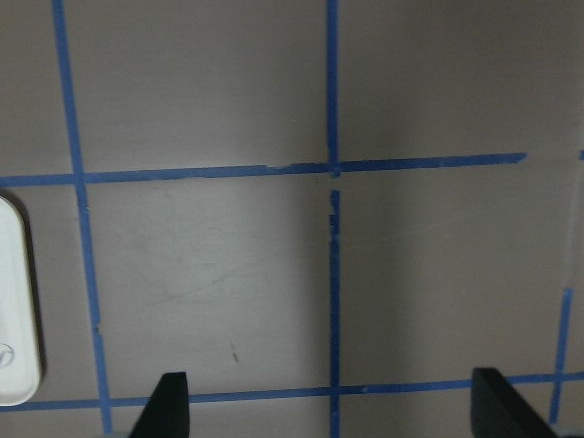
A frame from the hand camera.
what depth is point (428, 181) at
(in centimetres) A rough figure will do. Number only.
44
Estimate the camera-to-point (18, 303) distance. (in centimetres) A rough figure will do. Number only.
46
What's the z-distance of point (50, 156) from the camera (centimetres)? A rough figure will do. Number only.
44
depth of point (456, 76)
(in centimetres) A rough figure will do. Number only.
42
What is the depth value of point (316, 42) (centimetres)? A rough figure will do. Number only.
41
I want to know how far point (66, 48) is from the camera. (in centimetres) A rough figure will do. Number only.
41
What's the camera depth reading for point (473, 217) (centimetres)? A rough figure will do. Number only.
45
